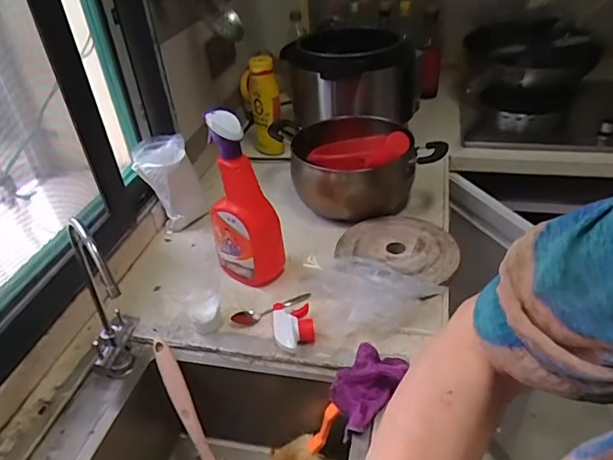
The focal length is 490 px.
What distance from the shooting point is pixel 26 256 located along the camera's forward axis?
3.849 ft

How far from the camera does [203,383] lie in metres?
0.739

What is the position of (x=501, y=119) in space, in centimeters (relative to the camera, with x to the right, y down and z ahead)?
(56.2, -31.8, 142.6)

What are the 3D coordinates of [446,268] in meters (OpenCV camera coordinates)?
(0.229, 0.064, 0.809)

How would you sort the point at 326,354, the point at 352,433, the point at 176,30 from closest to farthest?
the point at 352,433
the point at 326,354
the point at 176,30

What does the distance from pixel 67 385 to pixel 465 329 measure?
59.0 cm

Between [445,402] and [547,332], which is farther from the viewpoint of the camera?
[445,402]

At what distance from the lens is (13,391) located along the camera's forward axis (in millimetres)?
659

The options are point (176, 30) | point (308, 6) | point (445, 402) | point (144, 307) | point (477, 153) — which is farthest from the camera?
point (308, 6)

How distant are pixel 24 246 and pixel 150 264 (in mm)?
427

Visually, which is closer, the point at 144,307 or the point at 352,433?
the point at 352,433

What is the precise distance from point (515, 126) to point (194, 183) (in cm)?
93.1

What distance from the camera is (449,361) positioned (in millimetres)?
324

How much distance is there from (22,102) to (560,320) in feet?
3.853

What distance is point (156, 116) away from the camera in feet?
3.329

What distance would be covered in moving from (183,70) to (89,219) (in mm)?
489

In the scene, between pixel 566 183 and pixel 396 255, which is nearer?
pixel 396 255

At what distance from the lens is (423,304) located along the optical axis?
74.8cm

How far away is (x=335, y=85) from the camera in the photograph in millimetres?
1157

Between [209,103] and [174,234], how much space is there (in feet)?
1.396

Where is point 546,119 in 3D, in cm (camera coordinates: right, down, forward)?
(67.5, -30.9, 138.7)

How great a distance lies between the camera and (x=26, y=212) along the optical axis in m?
1.147

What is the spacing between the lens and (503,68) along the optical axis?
133.7 centimetres
